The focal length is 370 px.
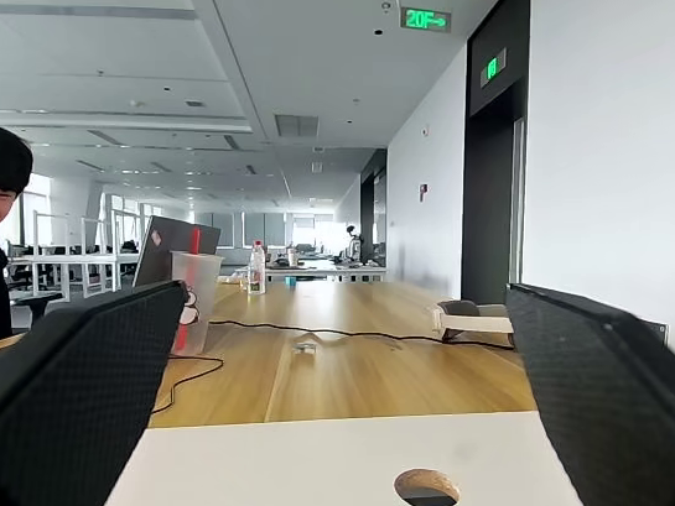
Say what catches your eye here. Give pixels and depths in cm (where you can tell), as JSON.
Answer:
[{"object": "cup", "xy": [196, 298]}, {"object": "wooden desk", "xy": [328, 379], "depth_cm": 52.9}]

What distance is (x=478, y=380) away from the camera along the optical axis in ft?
1.68

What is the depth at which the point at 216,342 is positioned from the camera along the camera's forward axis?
73.2 cm

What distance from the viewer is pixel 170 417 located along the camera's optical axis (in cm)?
41.9

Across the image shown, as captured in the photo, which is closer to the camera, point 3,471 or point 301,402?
point 3,471

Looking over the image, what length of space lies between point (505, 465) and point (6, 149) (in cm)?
95.2

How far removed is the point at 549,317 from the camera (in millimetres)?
71

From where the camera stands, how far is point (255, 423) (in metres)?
0.39

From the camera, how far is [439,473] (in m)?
0.29

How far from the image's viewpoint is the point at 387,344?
70.7 cm

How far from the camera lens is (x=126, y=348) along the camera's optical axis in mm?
70

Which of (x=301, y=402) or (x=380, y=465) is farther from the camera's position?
(x=301, y=402)

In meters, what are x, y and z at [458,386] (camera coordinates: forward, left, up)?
(0.491, -0.165, -0.181)

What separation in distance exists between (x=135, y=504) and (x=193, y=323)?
0.40m

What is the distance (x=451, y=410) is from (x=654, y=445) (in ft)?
1.36

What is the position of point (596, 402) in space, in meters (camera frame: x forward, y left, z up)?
(0.058, -0.042, -0.024)

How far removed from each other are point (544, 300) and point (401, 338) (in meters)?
0.69

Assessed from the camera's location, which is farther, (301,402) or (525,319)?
(301,402)
